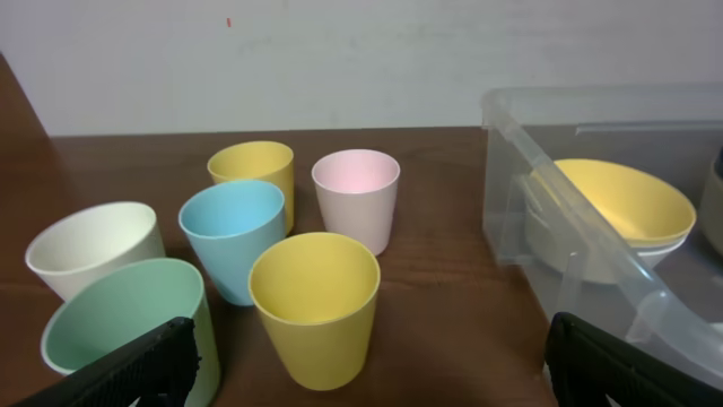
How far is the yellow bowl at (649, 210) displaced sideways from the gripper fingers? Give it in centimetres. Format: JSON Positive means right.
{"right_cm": 24.5}
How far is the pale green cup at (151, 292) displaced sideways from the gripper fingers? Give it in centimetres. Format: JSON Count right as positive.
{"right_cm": -13.6}
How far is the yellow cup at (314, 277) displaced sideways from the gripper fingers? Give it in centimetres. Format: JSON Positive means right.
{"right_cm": -3.4}
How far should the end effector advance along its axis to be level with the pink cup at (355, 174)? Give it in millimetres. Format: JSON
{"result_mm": 259}
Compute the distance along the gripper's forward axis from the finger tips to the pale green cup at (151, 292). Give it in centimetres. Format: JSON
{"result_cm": 11.4}
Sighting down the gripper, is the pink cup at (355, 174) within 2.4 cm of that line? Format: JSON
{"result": false}
